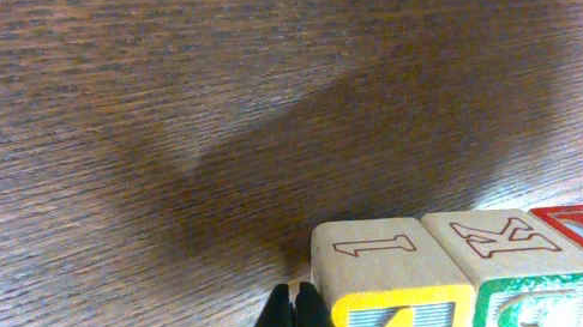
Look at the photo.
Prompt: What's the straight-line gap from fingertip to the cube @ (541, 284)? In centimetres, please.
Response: 5.5 cm.

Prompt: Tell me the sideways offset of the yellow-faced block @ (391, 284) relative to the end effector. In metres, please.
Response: Right by 0.020 m.

